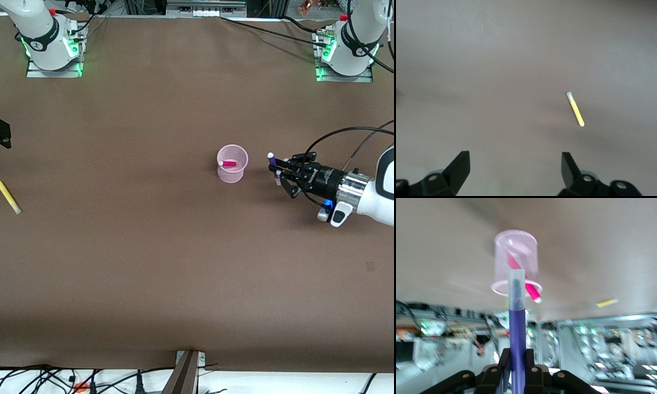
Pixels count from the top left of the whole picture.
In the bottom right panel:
Prompt: Taking depth into account, what's the distance between the surface at (514, 352) and the pen at (517, 333), in centimeters?
Response: 2cm

Prompt: How much distance separates the camera from the pen at (517, 333), in centimeters?
Response: 14cm

Prompt: camera to the surface at (514, 352) distance pls
(Unit: centimeters)
Response: 14cm

Prompt: Quick one: depth of the surface at (530, 292), in centimeters?
Response: 28cm

Prompt: Compare the depth of the surface at (471, 264) and the surface at (536, 372). Which is farther?
Response: The surface at (471, 264)

Prompt: Which of the surface at (499, 381) and the surface at (526, 250) is the camera farther from?
Response: The surface at (526, 250)

